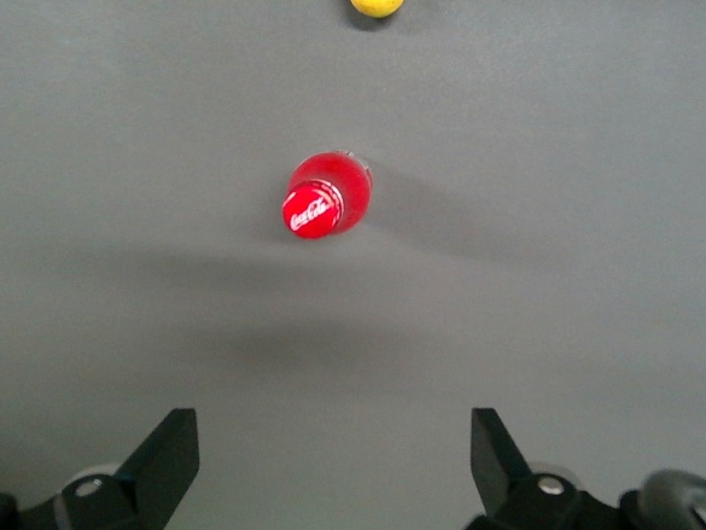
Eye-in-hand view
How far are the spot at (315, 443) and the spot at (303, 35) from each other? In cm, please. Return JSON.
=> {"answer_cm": 37.3}
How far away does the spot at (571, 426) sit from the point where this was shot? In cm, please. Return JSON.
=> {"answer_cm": 44.7}
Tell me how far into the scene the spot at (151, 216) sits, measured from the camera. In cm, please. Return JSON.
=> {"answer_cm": 41.0}
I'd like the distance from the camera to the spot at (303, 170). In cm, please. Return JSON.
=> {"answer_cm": 26.5}
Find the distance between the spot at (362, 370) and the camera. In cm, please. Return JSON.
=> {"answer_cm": 44.0}
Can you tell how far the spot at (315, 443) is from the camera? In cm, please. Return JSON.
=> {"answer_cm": 46.2}
